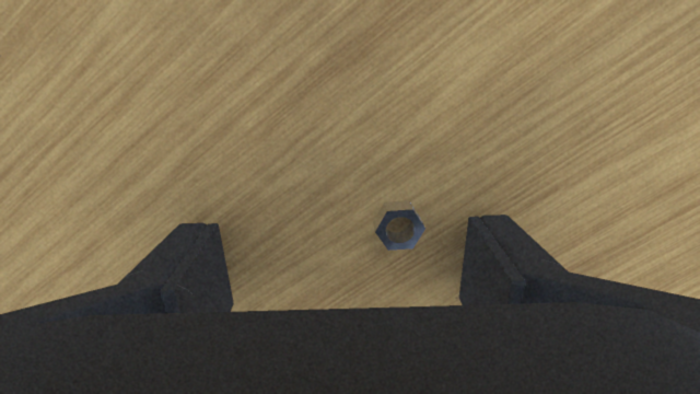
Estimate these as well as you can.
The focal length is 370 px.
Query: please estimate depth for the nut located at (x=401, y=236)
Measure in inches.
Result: about 3.3 inches
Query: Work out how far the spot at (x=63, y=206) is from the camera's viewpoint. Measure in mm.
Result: about 81 millimetres
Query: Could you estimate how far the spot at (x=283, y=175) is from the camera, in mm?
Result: about 80 millimetres
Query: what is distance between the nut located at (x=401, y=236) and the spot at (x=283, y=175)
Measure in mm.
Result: about 30 millimetres
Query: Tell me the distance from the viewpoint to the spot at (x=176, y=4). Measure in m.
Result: about 0.067 metres
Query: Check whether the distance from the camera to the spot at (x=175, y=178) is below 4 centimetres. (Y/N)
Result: N
